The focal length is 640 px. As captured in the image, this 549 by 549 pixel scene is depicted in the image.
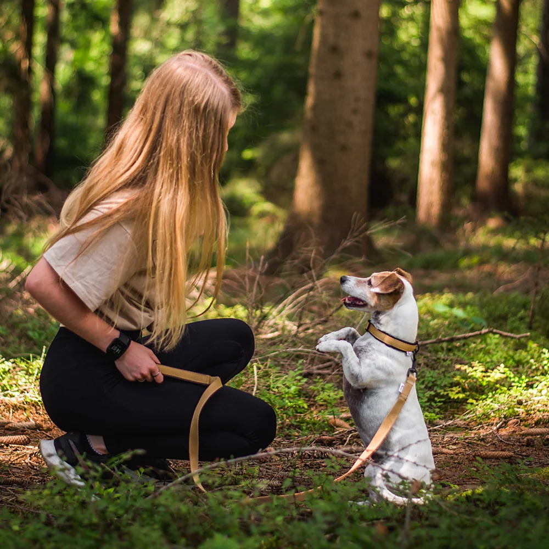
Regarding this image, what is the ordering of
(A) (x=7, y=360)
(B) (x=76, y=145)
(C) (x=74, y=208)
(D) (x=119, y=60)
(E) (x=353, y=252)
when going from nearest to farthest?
(C) (x=74, y=208), (A) (x=7, y=360), (E) (x=353, y=252), (D) (x=119, y=60), (B) (x=76, y=145)

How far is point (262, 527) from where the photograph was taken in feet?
6.94

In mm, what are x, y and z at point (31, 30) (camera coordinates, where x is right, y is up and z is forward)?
(-5248, 5272, 13734)

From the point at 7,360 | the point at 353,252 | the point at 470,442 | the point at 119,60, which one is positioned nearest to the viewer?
the point at 470,442

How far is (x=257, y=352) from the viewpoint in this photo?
14.5 ft

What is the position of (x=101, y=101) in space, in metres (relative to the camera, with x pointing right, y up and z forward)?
(-6.53, 6.55, 24.05)

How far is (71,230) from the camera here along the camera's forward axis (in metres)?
2.63

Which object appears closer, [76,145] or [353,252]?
[353,252]

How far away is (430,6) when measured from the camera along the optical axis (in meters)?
14.6

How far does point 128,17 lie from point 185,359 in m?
12.3

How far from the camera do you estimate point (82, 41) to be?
18703mm

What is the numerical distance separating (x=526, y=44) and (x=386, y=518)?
2467cm

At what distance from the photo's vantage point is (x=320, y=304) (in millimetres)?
5383

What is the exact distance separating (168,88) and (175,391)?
138cm

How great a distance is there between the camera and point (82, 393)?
9.30ft

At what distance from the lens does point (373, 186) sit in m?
14.8

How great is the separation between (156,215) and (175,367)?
30.4 inches

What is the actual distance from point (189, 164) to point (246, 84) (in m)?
11.7

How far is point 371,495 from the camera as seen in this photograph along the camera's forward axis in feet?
8.94

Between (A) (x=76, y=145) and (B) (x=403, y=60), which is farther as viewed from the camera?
(A) (x=76, y=145)

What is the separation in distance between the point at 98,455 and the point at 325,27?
613 cm

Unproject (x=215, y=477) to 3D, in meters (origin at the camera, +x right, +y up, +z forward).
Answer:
(-0.22, -0.76, 2.36)

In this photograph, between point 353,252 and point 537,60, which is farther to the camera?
point 537,60
